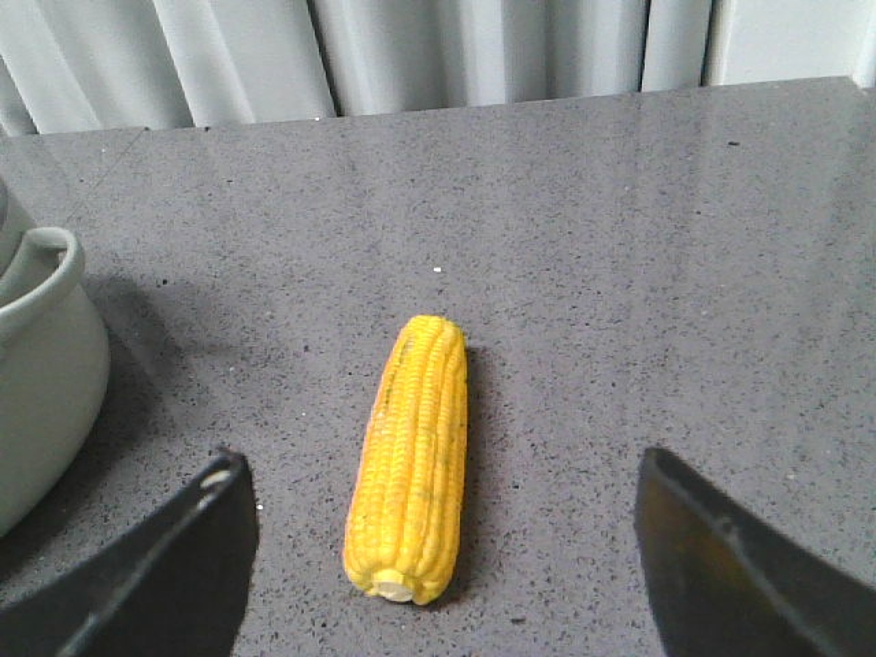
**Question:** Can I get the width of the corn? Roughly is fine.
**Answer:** ~49 mm.

